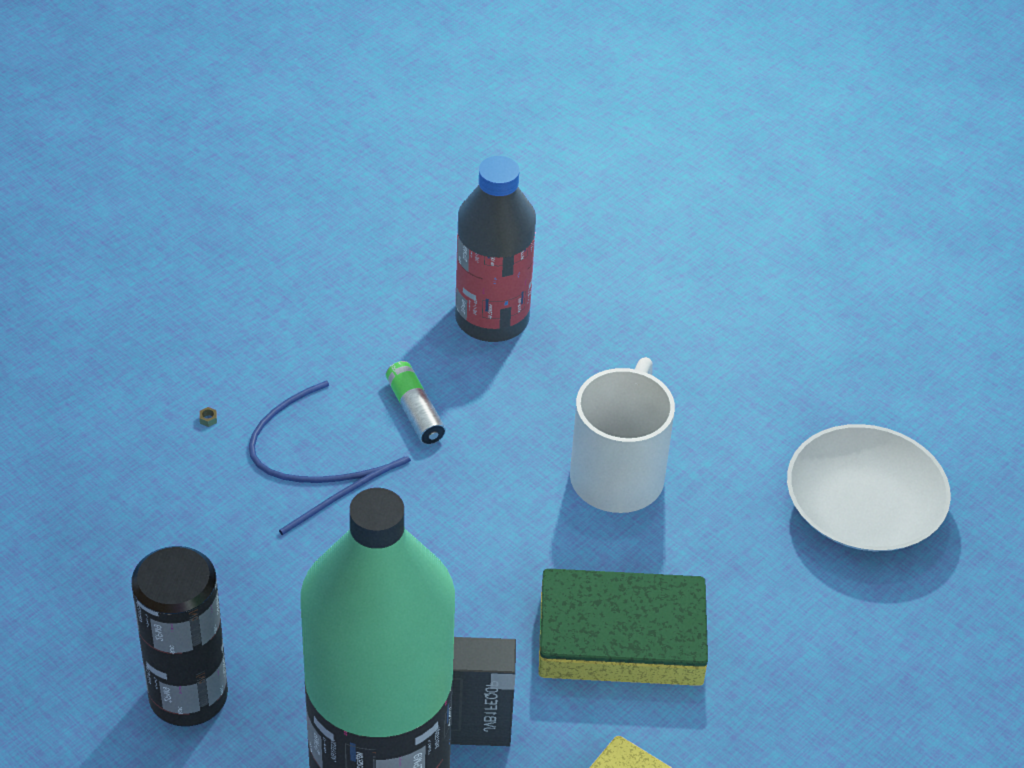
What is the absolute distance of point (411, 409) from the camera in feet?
5.29

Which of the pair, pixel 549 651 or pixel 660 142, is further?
pixel 660 142

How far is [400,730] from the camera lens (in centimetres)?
125.4

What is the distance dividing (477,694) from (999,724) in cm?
36.1

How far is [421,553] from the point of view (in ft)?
3.94

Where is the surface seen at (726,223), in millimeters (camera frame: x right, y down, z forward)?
(178, -133, 1788)

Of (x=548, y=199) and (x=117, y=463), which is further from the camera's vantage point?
(x=548, y=199)

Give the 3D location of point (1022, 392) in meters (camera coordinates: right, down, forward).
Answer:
(0.396, 0.007, 1.672)

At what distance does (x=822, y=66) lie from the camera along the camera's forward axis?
1.93 metres

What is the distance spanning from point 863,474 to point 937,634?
0.481ft

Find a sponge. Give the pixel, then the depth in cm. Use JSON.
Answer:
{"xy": [623, 627], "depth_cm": 146.9}

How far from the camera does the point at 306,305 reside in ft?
5.59

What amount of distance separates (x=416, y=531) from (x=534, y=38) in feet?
1.89

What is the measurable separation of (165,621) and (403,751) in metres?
0.18

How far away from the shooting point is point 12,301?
5.562ft

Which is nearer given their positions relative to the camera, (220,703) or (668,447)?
(220,703)

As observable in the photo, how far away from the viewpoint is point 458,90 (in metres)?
1.89

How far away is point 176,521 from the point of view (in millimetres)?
1553
